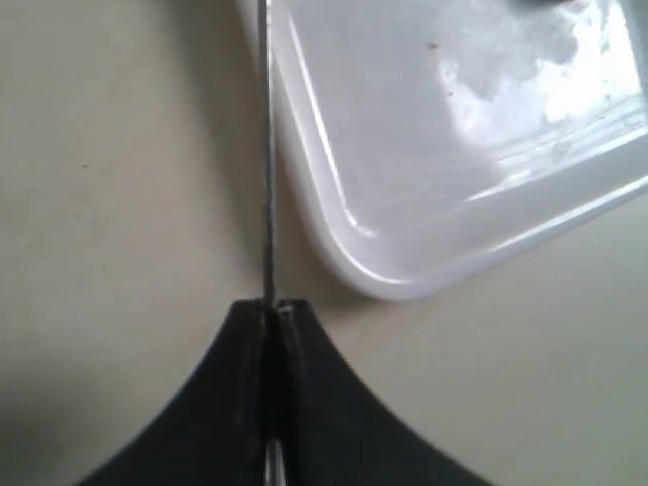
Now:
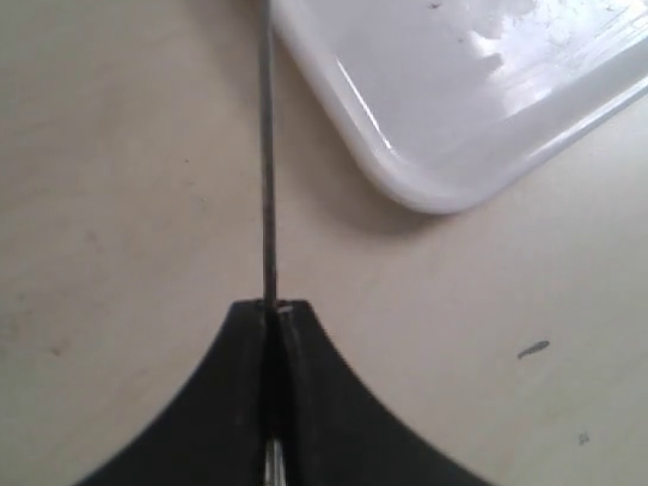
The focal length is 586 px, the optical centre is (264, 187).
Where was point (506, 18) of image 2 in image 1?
[504, 80]
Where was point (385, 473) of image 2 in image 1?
on the gripper
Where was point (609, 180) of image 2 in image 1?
[560, 288]
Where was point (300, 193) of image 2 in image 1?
[222, 241]
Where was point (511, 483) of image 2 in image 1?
out of view
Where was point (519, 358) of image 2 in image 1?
hidden
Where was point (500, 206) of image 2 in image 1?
[444, 298]
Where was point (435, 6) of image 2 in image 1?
[434, 46]
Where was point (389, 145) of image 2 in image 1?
[342, 202]
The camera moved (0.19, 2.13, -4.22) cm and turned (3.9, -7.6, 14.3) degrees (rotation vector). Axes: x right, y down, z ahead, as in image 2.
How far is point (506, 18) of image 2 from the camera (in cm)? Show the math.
Same point in image 1: (504, 80)
Lens distortion: small
Corrected for the turn = (504, 80) rotated by (-3.9, 7.6, -14.3) degrees = (564, 47)
Parallax in x = 564 − 506 = 58 px
Pixels from centre = 564 − 264 = 300 px
Depth = (focal length × move right − pixels from centre × move ahead) / parallax = (586 × 0.19 − 300 × (-4.22)) / 58 = (111.34 − (-1266)) / 58 = 1377.34 / 58 = 23.7 cm
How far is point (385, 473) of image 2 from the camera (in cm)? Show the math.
Same point in image 1: it moves with the camera, so can't triangulate
Estimated depth ≈ 6.3 cm
